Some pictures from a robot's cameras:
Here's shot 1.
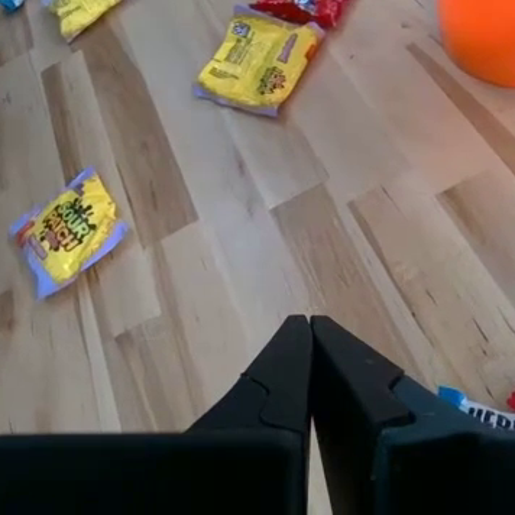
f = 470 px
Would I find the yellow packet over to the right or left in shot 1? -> left
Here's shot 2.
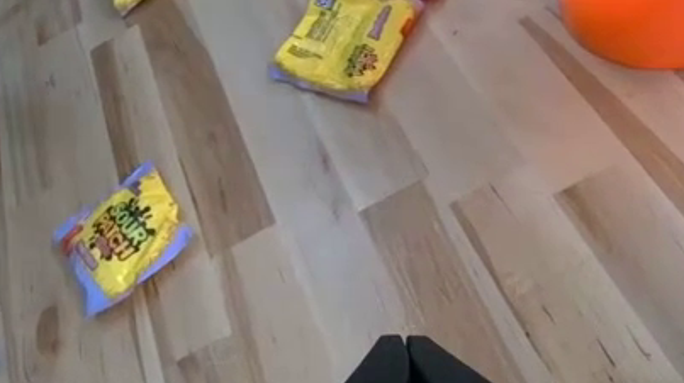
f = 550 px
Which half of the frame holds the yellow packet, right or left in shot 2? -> left
